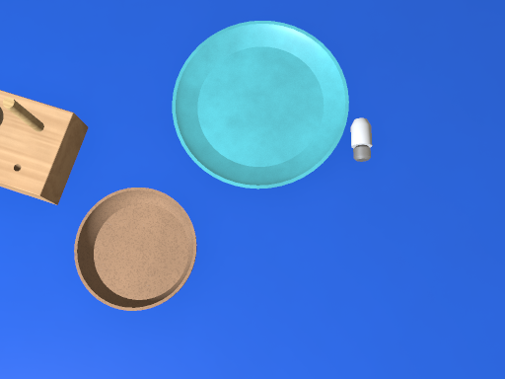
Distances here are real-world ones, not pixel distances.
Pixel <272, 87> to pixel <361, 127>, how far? 103 millimetres
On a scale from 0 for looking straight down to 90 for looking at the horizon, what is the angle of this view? 13°
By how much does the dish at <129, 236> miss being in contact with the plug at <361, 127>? 171 millimetres
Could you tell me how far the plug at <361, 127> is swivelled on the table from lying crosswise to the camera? 90°
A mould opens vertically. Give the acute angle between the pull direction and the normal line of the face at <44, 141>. 0°
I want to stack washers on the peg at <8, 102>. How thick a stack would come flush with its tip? 69 millimetres
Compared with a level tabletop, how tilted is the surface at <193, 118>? 21°
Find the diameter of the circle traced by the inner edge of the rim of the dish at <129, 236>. 113 millimetres
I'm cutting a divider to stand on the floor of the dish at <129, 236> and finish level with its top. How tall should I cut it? 25 millimetres
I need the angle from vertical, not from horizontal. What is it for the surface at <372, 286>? 90°
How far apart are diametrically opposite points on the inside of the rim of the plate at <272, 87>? 172 millimetres
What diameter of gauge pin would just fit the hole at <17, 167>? 7 millimetres
